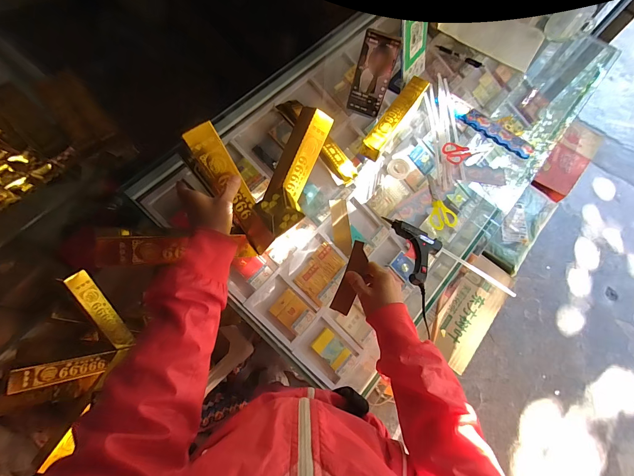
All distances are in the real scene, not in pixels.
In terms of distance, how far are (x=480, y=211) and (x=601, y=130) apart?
1693mm

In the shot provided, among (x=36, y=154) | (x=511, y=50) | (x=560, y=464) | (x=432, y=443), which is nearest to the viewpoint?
(x=432, y=443)

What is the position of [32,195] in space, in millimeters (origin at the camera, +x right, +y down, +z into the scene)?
(-550, -82, 576)

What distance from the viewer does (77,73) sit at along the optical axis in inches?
70.91

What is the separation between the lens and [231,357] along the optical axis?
2.840 ft

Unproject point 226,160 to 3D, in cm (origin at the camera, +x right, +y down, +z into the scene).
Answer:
(-13.2, -11.2, 43.5)

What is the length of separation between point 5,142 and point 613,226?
223.2 centimetres

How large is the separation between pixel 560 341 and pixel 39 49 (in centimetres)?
261.1

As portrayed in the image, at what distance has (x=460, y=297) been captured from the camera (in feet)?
2.543

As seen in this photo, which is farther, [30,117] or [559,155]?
[559,155]

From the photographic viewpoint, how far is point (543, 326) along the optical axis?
130.6cm

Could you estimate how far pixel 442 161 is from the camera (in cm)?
64.5

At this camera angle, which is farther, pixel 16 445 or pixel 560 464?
pixel 560 464

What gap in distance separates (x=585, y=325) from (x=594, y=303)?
104 millimetres

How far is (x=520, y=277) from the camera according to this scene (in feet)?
4.692

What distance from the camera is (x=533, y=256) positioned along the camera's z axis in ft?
4.734

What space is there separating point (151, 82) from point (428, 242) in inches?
81.10

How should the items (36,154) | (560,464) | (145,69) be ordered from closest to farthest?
1. (36,154)
2. (560,464)
3. (145,69)

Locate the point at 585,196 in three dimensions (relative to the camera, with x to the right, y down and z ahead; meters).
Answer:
(1.389, -0.213, 1.539)

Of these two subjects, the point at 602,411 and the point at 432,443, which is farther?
the point at 602,411

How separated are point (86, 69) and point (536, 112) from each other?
93.82 inches

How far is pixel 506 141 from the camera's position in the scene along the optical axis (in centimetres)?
67.6

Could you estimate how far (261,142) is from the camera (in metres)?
0.697
